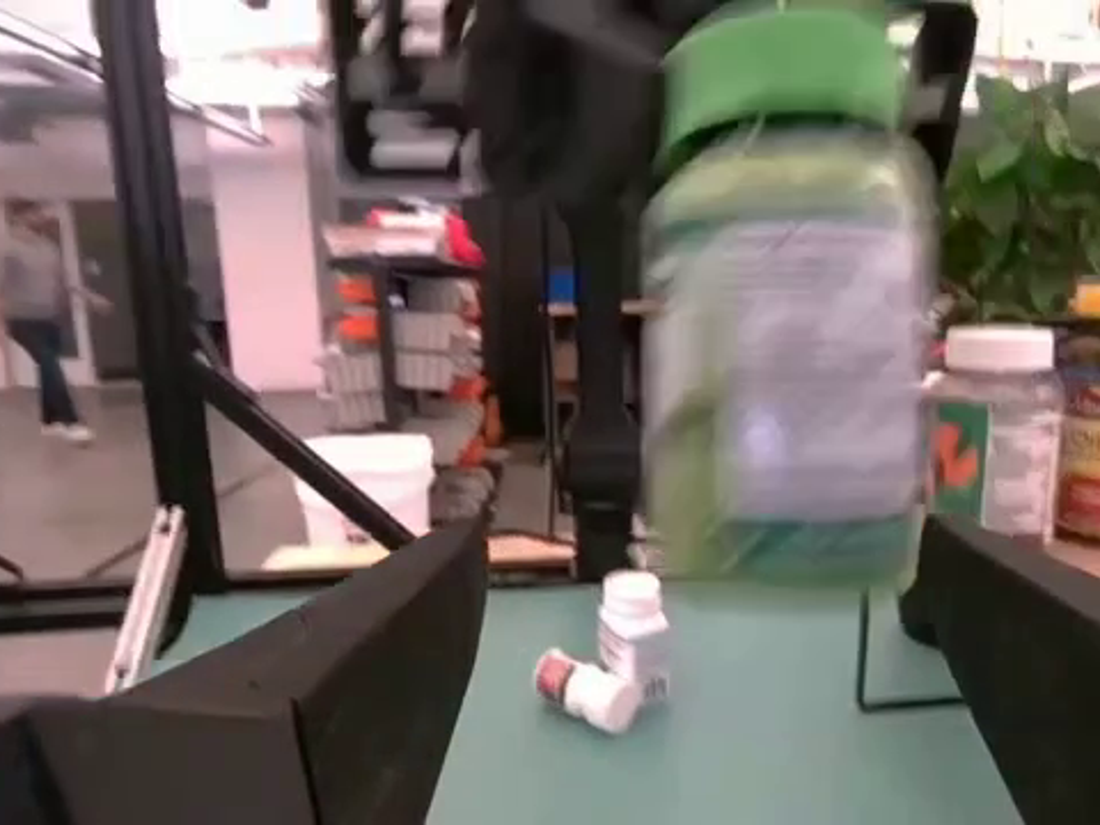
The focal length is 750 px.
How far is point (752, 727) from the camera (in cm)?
48.0
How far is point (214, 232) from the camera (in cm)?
462.1
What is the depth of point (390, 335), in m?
2.57
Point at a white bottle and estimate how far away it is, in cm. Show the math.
Position in the image: (631, 617)
Opposite edges: (633, 571), (633, 681)
Apparent size = 681 - 571 = 110 px
True size ≈ 7.2 cm
Distance from the camera = focal length * true size / apparent size = 750 * 7.2 / 110 = 49.1 cm
